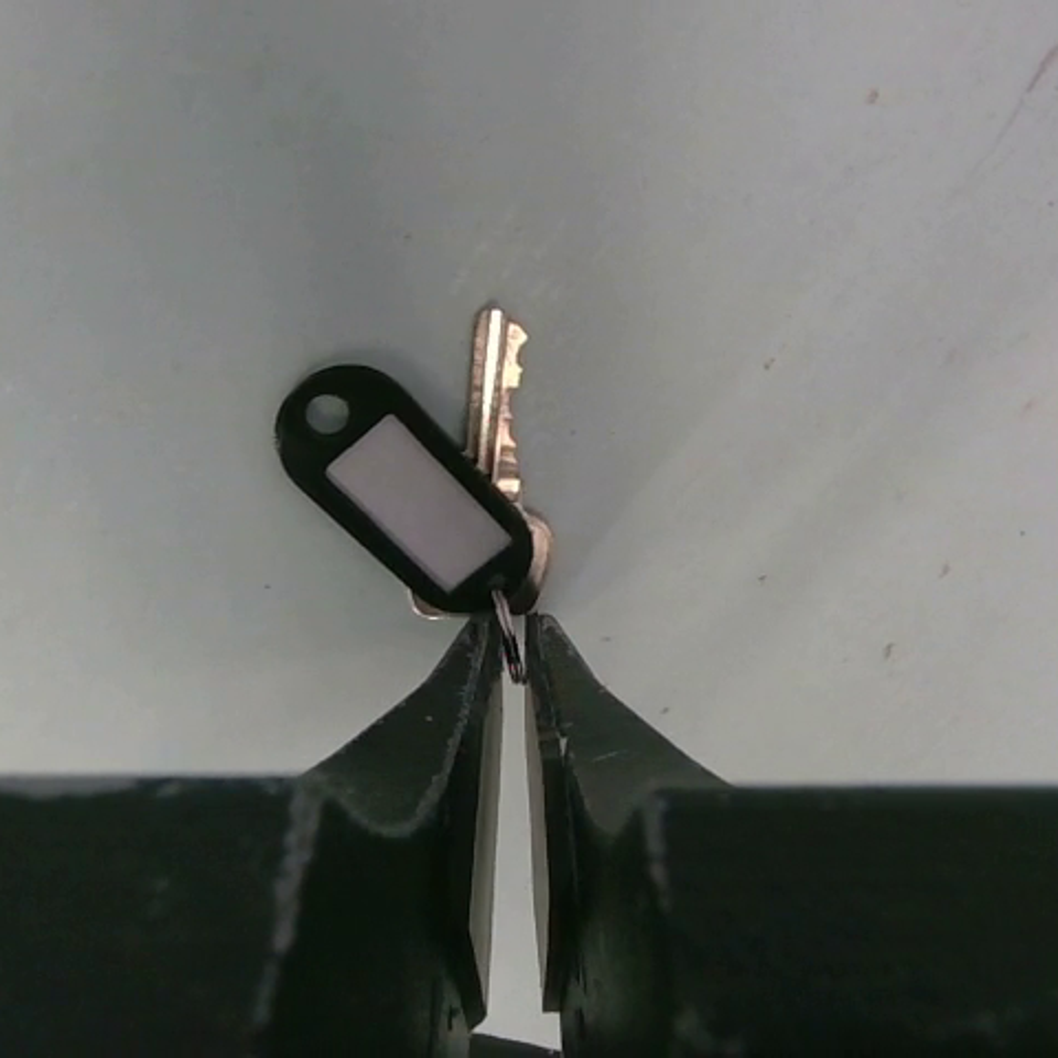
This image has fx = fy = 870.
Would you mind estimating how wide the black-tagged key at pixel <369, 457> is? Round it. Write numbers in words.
Two centimetres
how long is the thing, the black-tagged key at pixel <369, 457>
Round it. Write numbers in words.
Five centimetres
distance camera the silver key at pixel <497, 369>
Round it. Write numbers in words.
Thirteen centimetres
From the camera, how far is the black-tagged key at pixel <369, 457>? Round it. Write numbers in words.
Thirteen centimetres
